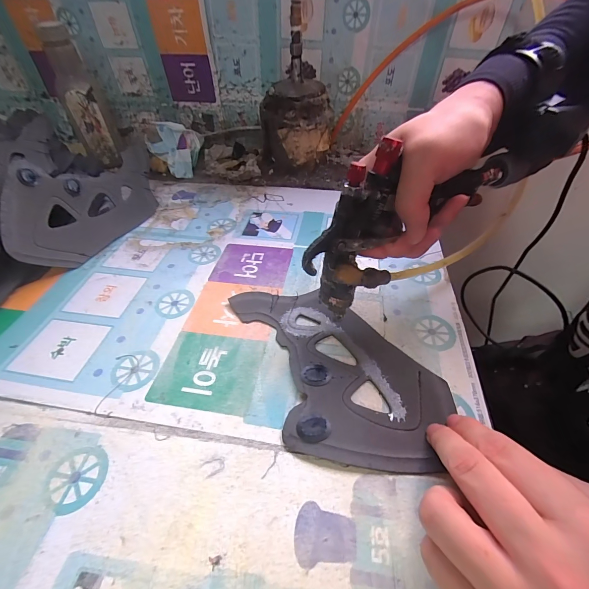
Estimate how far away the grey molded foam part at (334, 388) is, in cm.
26.6
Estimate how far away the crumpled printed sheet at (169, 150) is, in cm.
52.3
